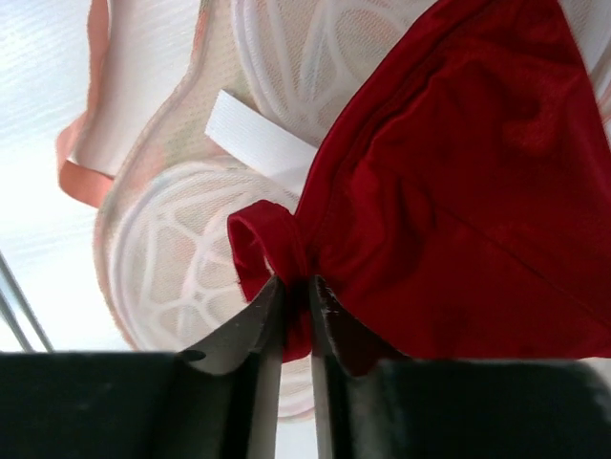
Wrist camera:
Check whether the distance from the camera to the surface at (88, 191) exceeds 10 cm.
yes

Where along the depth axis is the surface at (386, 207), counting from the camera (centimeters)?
17.0 cm

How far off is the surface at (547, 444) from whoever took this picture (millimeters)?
30 mm

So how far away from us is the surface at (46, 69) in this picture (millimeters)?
202 mm

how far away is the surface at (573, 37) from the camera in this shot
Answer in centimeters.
14.3 cm

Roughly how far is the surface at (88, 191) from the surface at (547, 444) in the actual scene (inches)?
9.5 in

